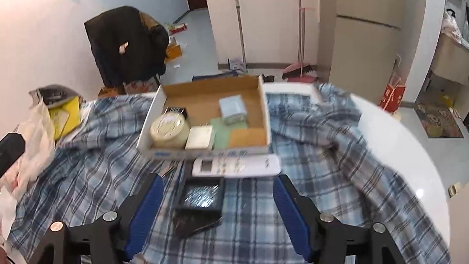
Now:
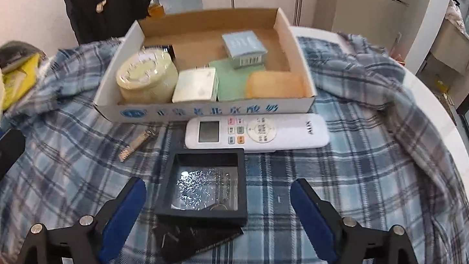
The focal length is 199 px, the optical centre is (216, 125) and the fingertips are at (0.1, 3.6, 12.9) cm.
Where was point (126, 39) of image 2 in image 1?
[154, 100]
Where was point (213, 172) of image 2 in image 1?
[208, 189]
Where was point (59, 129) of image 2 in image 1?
[107, 160]
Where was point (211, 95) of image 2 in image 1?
[208, 145]
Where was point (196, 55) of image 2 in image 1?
[202, 113]
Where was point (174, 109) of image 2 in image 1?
[186, 153]
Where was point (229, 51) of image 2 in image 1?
[222, 113]
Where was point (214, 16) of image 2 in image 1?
[214, 84]
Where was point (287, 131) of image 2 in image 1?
[252, 165]
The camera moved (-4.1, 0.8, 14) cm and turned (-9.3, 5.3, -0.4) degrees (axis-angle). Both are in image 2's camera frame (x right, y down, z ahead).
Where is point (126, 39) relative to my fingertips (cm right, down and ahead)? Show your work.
In image 1: (154, 100)
Lens distortion: too large to triangulate
Estimated depth ≈ 25.8 cm
Right of the camera ≈ -13.6 cm
Down from the camera ≈ -12.9 cm
Offset = (right, down, depth) − fingertips = (-13.6, -12.9, 25.8) − (0.1, 3.6, 12.9) = (-13.7, -16.5, 12.9) cm
Between the fingers? no
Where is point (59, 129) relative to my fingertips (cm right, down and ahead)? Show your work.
In image 1: (107, 160)
Lens distortion: too large to triangulate
Estimated depth ≈ 20.9 cm
Right of the camera ≈ -21.4 cm
Down from the camera ≈ 0.6 cm
Offset = (right, down, depth) − fingertips = (-21.4, 0.6, 20.9) − (0.1, 3.6, 12.9) = (-21.5, -3.0, 8.0) cm
Between the fingers? no
